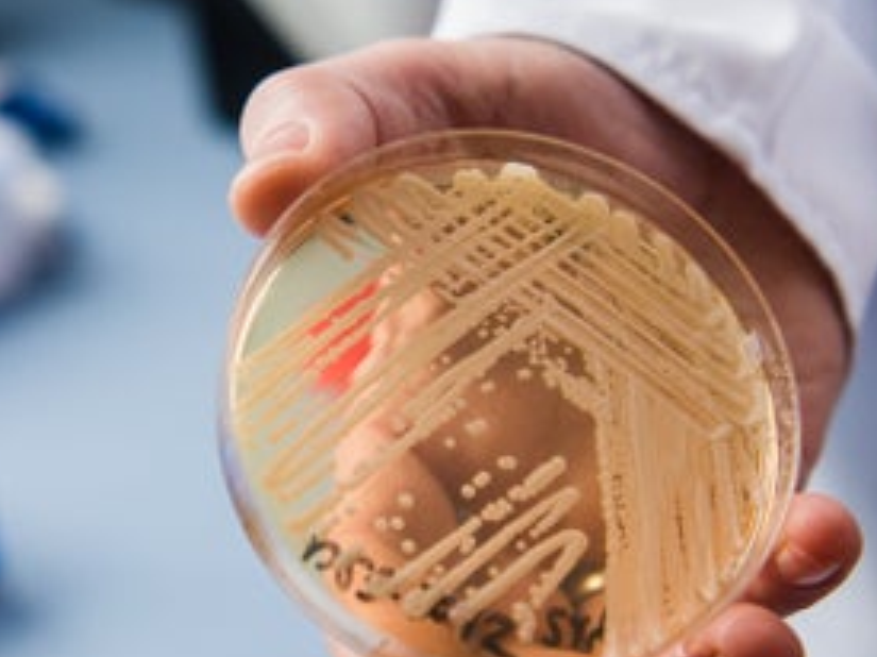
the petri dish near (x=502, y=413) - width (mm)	90
